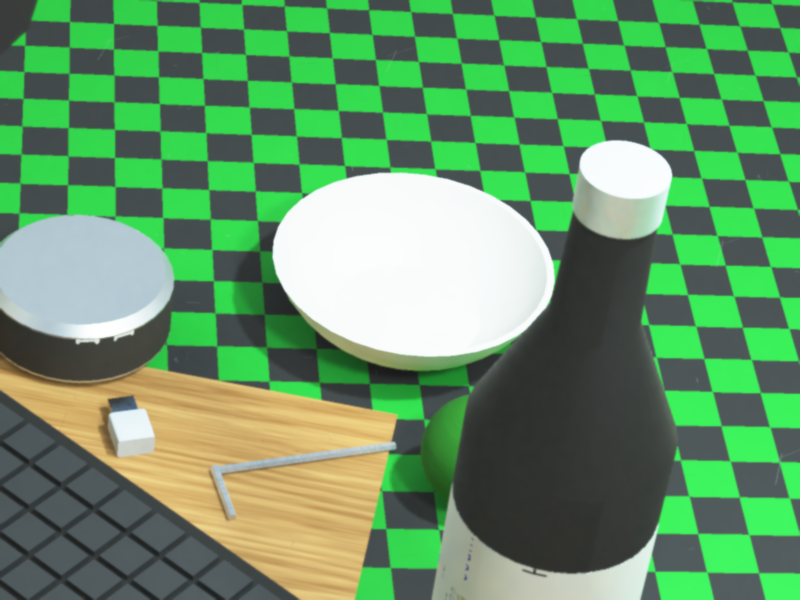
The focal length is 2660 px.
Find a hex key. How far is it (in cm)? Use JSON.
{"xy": [284, 462], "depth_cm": 117.0}
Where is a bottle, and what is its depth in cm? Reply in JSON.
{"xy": [571, 416], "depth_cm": 90.1}
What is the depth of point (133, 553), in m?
1.099
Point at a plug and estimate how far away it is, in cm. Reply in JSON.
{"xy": [129, 427], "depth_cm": 116.5}
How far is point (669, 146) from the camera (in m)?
1.384
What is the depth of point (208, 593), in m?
1.091
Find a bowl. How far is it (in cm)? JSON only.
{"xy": [412, 270], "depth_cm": 127.8}
